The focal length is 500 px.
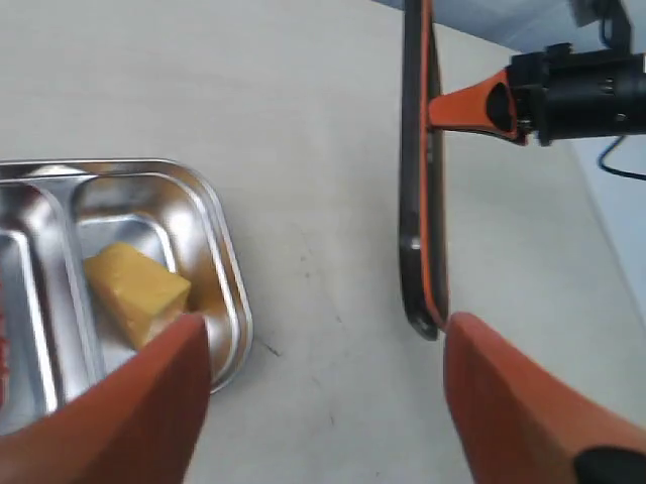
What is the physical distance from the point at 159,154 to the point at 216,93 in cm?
9.6

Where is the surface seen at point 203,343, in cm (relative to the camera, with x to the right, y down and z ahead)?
(-2.7, 2.8, 11.2)

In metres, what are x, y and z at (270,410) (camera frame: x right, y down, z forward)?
(-0.039, 0.144, 0.375)

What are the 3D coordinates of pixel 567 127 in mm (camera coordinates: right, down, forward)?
(153, -58, 313)

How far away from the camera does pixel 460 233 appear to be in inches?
23.53

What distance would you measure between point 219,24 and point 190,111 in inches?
4.78

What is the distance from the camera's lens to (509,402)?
0.084 metres

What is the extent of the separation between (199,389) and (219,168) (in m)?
0.342

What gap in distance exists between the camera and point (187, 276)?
14.21 inches

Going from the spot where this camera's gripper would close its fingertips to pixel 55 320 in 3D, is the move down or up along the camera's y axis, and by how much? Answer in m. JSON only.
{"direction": "down", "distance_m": 0.029}

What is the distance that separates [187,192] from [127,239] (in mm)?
60

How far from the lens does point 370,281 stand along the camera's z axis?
1.611 ft

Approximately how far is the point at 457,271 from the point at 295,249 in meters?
0.216

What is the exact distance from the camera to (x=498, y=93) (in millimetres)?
328

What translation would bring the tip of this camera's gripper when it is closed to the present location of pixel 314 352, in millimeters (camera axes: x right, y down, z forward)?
(-8, 80, 299)

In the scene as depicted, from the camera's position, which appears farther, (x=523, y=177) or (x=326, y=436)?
(x=523, y=177)

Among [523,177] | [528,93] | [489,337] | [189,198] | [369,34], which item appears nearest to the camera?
[489,337]

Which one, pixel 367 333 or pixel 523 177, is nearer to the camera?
pixel 367 333

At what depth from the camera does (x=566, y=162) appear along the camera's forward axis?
868 millimetres

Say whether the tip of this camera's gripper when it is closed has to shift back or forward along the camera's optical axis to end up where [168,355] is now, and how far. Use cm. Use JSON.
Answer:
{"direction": "back", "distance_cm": 2.5}

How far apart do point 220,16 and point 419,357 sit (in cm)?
39.8

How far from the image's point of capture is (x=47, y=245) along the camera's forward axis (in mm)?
302

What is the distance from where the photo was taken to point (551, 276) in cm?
68.6

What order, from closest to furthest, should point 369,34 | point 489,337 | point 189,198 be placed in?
point 489,337 < point 189,198 < point 369,34

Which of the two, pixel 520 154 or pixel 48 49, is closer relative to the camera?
pixel 48 49

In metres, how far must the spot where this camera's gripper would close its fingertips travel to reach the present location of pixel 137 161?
0.241

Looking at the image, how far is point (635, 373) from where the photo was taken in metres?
0.723
